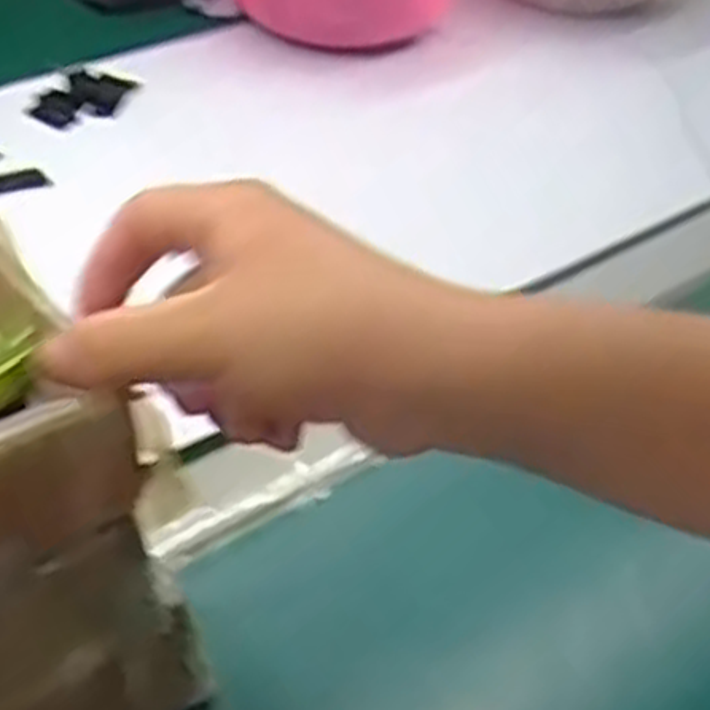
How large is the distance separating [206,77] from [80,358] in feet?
1.554

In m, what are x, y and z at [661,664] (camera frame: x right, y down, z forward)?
(0.110, 0.111, 0.427)

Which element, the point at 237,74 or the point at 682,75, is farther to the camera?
the point at 682,75

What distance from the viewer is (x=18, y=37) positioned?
866 mm

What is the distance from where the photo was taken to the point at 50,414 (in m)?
0.317

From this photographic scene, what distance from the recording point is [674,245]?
1.270 m

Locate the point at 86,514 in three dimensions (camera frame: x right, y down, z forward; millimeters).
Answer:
(-75, 45, 336)

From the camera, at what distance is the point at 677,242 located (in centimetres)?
126.0

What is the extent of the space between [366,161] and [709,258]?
529 millimetres

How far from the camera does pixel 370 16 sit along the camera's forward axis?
0.759 metres

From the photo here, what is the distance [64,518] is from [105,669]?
0.068 m

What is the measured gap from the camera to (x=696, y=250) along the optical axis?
1270mm

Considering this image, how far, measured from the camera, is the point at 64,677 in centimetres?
36.7

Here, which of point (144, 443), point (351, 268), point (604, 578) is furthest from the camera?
point (604, 578)

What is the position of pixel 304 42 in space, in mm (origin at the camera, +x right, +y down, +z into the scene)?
(-33, -207, 774)

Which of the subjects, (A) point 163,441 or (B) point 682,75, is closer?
(A) point 163,441

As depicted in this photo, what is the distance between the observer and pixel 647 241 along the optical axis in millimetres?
1291

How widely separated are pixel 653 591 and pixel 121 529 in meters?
0.190

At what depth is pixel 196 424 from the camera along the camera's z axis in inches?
13.59

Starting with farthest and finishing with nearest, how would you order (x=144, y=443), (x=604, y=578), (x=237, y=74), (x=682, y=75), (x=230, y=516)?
(x=682, y=75), (x=237, y=74), (x=230, y=516), (x=604, y=578), (x=144, y=443)

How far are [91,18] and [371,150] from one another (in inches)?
8.93

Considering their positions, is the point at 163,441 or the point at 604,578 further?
the point at 604,578

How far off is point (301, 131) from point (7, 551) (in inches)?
21.41
